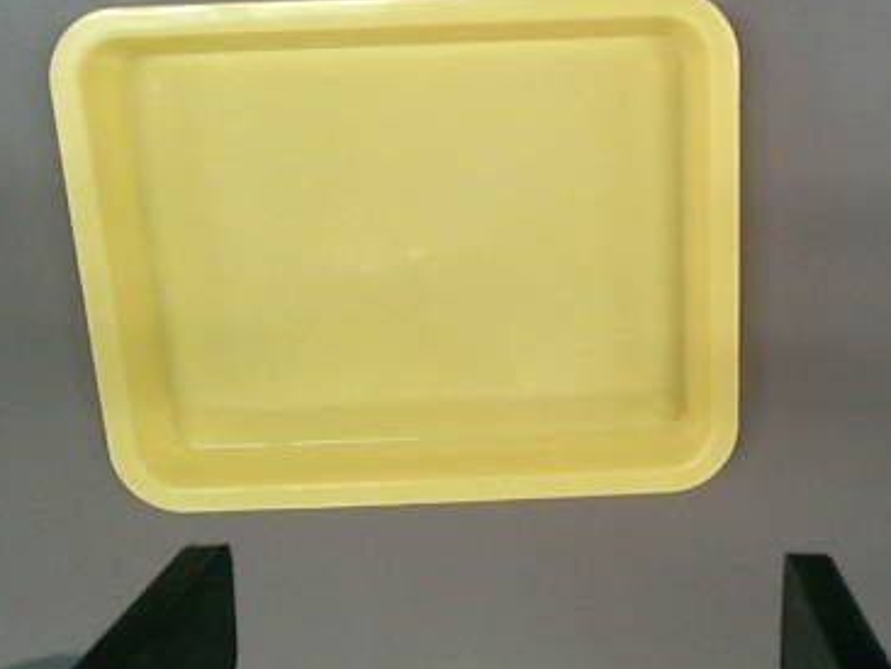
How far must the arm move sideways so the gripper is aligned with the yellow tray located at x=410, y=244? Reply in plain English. Centering the tool tip on the yellow tray located at x=410, y=244 calls for a sideways translation of 0.077 m left.
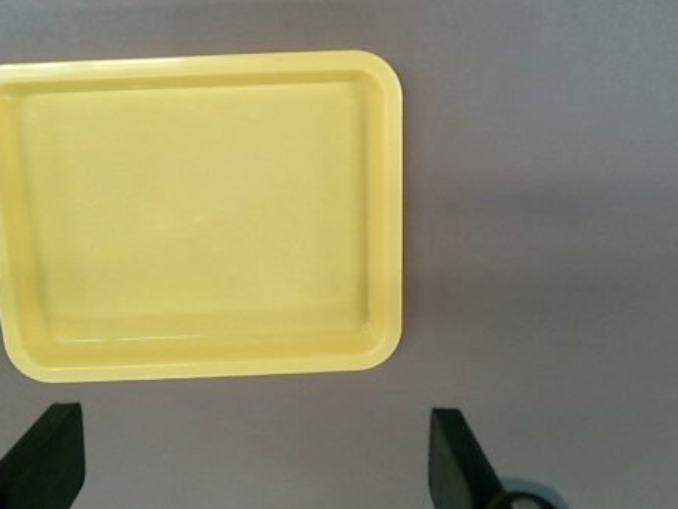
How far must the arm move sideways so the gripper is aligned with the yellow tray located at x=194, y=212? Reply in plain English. Centering the tool tip on the yellow tray located at x=194, y=212 calls for a sideways translation of 0.077 m left.
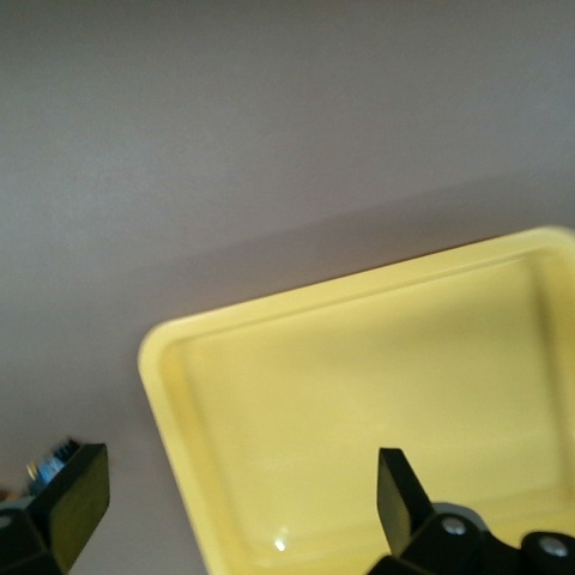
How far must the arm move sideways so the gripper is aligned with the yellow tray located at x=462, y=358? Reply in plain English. Centering the tool tip on the yellow tray located at x=462, y=358 calls for a sideways translation of 0.157 m right.
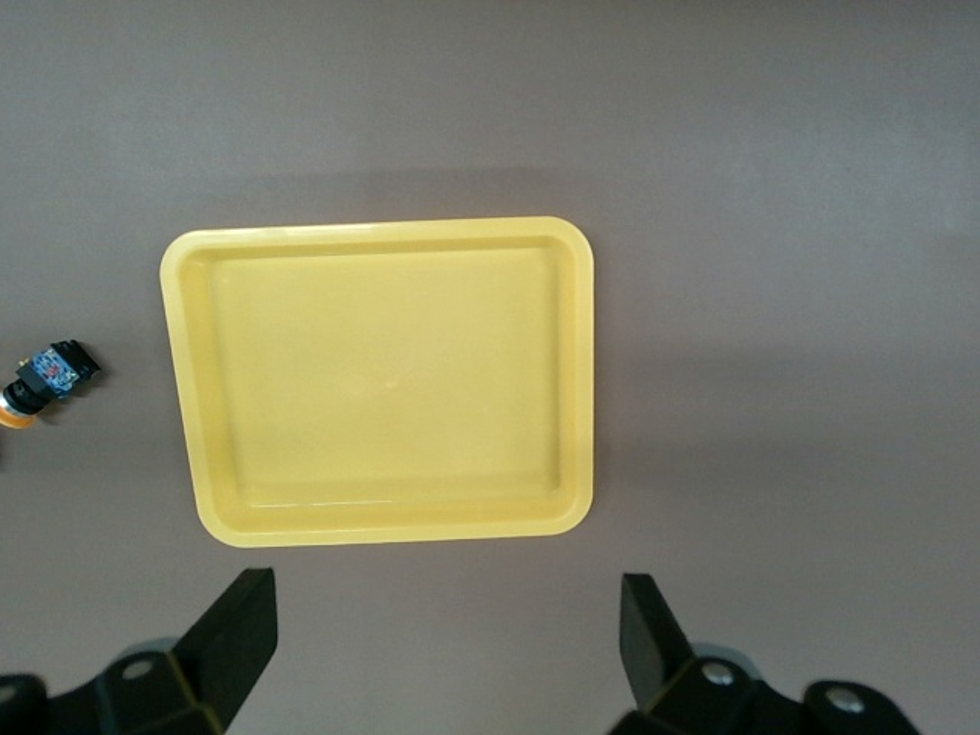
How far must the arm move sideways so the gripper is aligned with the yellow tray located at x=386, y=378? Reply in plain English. Centering the tool tip on the yellow tray located at x=386, y=378 calls for a sideways translation of 0.077 m left.
